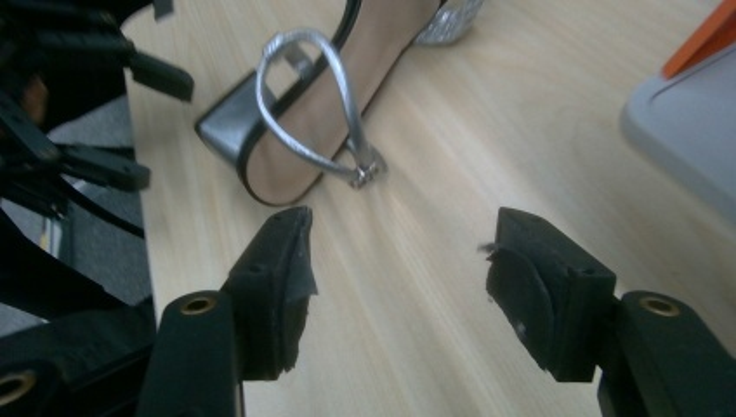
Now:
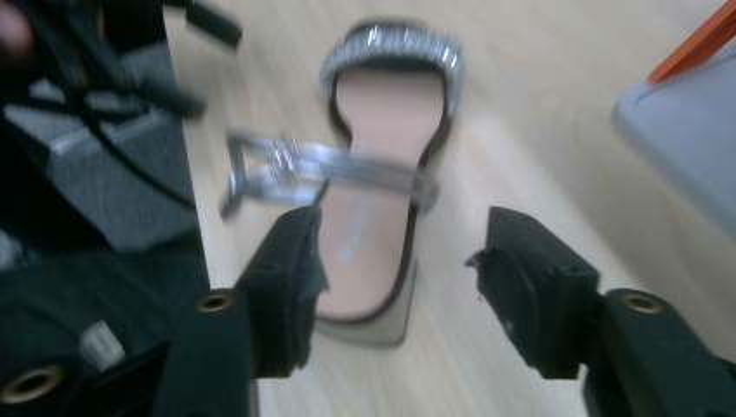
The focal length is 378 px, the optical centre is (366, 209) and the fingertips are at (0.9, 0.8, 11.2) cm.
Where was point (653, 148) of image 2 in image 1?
[676, 159]
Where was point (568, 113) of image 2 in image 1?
[566, 125]
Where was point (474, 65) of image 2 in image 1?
[451, 72]
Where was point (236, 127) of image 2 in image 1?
[194, 183]
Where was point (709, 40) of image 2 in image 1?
[734, 18]
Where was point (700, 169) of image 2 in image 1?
[727, 179]
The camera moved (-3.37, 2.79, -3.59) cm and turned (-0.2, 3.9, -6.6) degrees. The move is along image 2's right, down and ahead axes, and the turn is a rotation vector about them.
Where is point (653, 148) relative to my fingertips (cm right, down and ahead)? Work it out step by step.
Same point in image 1: (676, 159)
Lens distortion: small
Corrected for the turn = (676, 159) rotated by (0.2, -3.9, 6.6) degrees = (639, 193)
Parallax in y = 193 - 148 = 45 px
Pixels from centre = 193 - 209 = -16 px
Depth = (focal length * move down - pixels from centre * move ahead) / parallax = (378 * 2.79 - (-16) * (-3.59)) / 45 = (1054.62 - 57.44) / 45 = 997.18 / 45 = 22.2 cm
Right of the camera ≈ 17.1 cm
Down from the camera ≈ -3.6 cm
From the fingertips = (right, down, depth) - fingertips = (17.1, -3.6, 22.2) - (0.9, 0.8, 11.2) = (16.2, -4.4, 11.0) cm
Between the fingers? no
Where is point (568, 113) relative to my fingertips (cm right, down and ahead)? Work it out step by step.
Same point in image 1: (566, 125)
Lens distortion: small
Corrected for the turn = (566, 125) rotated by (0.2, -3.9, 6.6) degrees = (542, 148)
Parallax in y = 148 - 113 = 35 px
Pixels from centre = 148 - 209 = -61 px
Depth = (focal length * move down - pixels from centre * move ahead) / parallax = (378 * 2.79 - (-61) * (-3.59)) / 35 = (1054.62 - 218.99) / 35 = 835.63 / 35 = 23.9 cm
Right of the camera ≈ 12.9 cm
Down from the camera ≈ -6.2 cm
From the fingertips = (right, down, depth) - fingertips = (12.9, -6.2, 23.9) - (0.9, 0.8, 11.2) = (12.0, -7.0, 12.7) cm
Between the fingers? no
